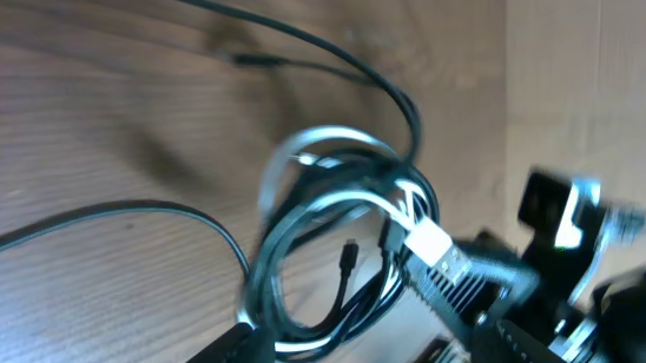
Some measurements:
Operator: so is the white plug located at <428, 243> left of the tool tip or what
Return JSON.
Robot: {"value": false}
Operator: Determine the axial distance between the fingertips and the white plug located at <428, 243>. Give it in mm. Return JSON.
Robot: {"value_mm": 108}
